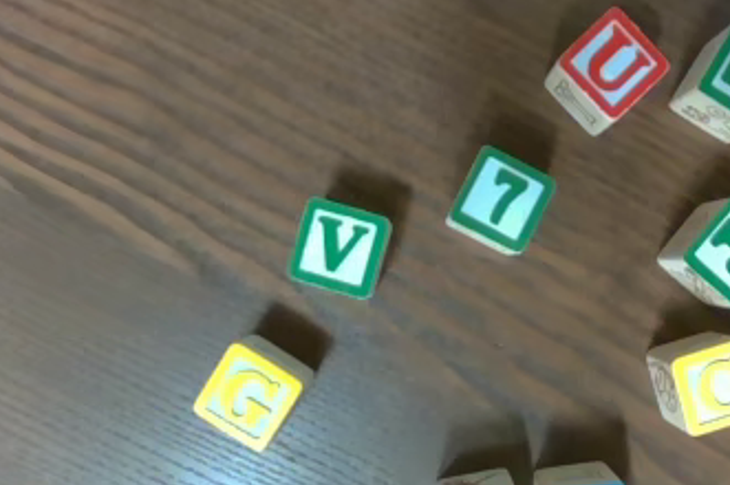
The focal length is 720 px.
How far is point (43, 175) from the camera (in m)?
0.281
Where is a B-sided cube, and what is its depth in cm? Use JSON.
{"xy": [724, 254], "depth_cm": 26.0}
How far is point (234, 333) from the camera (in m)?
0.287
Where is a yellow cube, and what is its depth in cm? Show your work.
Location: (256, 382)
Opposite edges: (225, 433), (278, 349)
Span in pixels = √((278 − 225)² + (433 − 349)²) = 99 px
Real span ≈ 3.5 cm
Depth = focal length × real span ÷ span in pixels = 720 × 3.5 ÷ 99 = 25.5 cm
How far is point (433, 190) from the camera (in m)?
0.286
